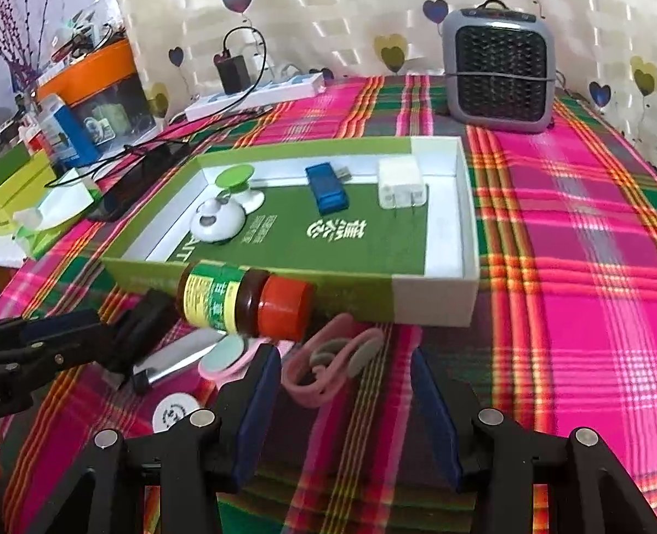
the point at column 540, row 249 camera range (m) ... 0.179
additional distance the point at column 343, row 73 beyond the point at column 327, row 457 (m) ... 0.418
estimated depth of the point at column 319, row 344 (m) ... 0.149
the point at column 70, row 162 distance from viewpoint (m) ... 0.545
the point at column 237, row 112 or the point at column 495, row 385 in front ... point at column 495, row 385
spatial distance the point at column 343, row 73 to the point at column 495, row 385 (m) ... 0.581
